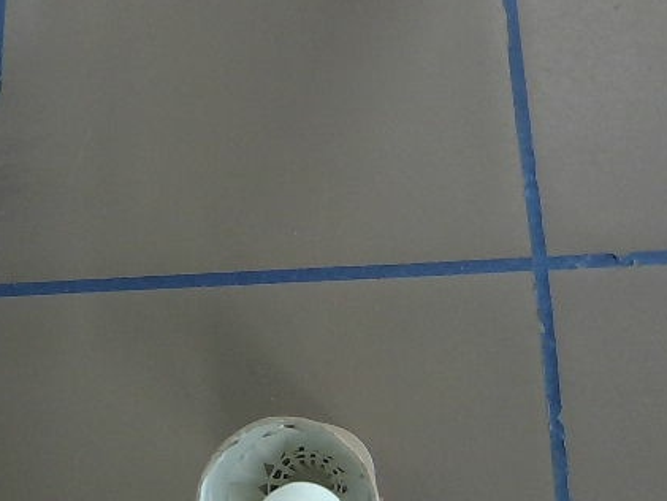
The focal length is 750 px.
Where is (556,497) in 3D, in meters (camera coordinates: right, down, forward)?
(0.138, 0.154, 0.470)

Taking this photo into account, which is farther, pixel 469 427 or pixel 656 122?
pixel 656 122

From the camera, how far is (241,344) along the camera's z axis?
0.505m

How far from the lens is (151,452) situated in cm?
49.1

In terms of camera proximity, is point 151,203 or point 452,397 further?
point 151,203

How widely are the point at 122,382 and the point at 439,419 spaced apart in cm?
21.6

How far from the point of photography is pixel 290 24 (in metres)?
0.561

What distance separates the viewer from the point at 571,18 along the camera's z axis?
54.8cm

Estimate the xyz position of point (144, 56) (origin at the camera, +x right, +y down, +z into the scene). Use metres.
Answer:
(-0.143, -0.147, 0.563)

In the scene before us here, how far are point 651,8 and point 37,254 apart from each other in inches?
18.44

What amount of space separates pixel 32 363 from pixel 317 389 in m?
0.203

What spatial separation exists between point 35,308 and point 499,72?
37.0 centimetres

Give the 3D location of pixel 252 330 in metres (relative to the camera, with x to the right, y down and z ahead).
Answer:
(-0.055, 0.055, 0.507)

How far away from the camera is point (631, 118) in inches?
20.79

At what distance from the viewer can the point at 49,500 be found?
48.7 cm

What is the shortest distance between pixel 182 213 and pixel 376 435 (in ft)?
0.674

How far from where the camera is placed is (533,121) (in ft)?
1.745

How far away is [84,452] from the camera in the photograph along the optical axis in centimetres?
49.3

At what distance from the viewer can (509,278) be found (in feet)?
1.660

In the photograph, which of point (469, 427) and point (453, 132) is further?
point (453, 132)

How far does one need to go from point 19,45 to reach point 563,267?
0.436 metres
